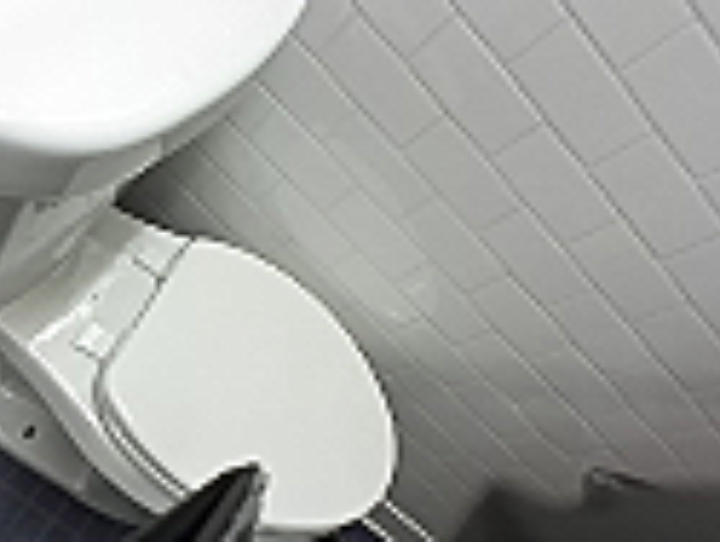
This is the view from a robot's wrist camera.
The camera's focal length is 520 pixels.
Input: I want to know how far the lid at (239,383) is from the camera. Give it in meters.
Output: 0.673 meters
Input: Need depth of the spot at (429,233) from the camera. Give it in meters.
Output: 0.733 meters
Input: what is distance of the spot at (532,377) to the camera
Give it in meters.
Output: 0.835 meters
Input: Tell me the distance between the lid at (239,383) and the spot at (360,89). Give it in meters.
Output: 0.406 meters
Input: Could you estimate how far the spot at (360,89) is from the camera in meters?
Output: 0.638 meters
